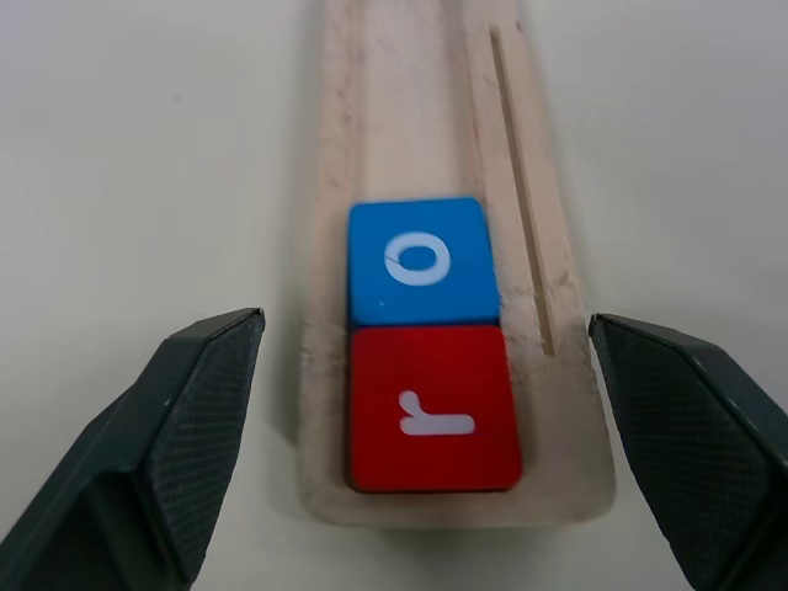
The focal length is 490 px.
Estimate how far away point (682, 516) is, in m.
0.071
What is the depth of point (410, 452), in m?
0.087
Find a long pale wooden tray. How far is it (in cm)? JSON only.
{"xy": [419, 159], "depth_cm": 12.9}
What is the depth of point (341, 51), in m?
0.144
